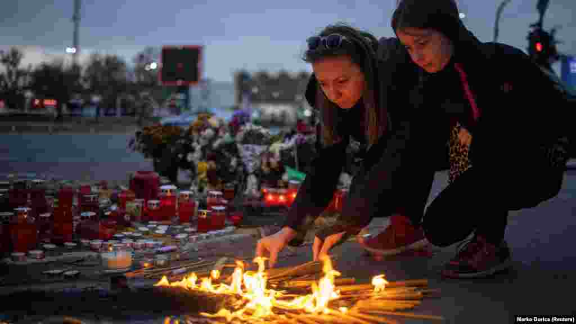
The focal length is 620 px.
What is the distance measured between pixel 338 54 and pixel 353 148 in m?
3.18

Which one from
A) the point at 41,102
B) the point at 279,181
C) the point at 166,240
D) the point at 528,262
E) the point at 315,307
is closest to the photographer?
the point at 315,307

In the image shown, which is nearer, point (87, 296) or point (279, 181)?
point (87, 296)

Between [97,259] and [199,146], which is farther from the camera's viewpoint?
[199,146]

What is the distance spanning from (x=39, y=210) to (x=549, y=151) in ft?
13.0

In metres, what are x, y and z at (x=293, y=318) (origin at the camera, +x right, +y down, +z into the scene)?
(0.02, 0.66, 2.61)

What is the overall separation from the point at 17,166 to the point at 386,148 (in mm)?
8151

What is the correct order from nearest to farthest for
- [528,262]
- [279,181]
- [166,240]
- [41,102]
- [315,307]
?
[315,307] < [528,262] < [166,240] < [279,181] < [41,102]

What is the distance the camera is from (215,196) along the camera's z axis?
17.7 ft

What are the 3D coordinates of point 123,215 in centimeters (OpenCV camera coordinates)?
(-138, 45, 521)

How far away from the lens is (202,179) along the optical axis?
22.3ft

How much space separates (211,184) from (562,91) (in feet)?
13.5

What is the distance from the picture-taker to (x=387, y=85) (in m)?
3.28

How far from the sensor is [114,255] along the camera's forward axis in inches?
140

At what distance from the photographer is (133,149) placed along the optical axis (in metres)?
7.73

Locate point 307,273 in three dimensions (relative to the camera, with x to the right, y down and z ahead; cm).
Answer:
(10, 59, 325)

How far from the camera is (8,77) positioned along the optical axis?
26.4 metres

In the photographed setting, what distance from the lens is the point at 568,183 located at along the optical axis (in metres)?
7.86

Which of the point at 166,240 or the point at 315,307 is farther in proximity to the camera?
the point at 166,240

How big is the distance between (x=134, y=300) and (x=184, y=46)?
23582mm

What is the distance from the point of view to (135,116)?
4309cm

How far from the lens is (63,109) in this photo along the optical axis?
42.2 m

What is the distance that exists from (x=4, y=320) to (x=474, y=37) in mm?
2632
